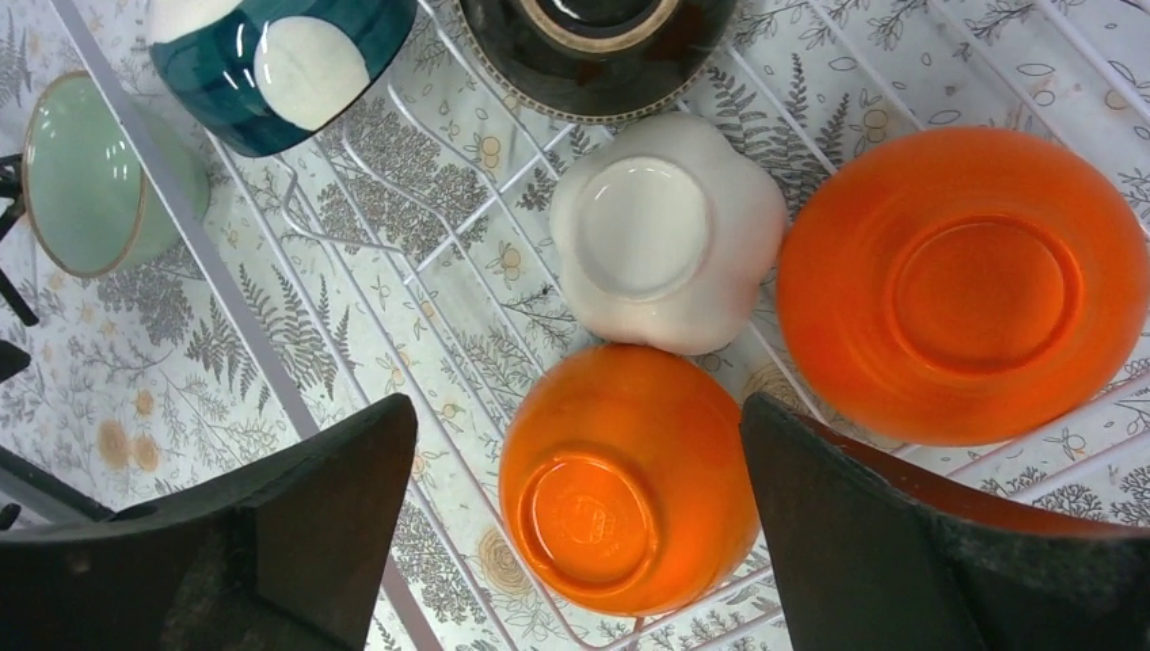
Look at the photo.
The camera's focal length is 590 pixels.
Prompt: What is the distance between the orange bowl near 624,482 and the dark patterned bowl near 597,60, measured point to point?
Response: From the orange bowl near 624,482 to the dark patterned bowl near 597,60 it is 0.140 m.

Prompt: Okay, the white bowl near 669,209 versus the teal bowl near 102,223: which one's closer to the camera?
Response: Of the white bowl near 669,209 and the teal bowl near 102,223, nearest the camera position is the white bowl.

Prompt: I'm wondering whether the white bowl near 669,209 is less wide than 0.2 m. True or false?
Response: true

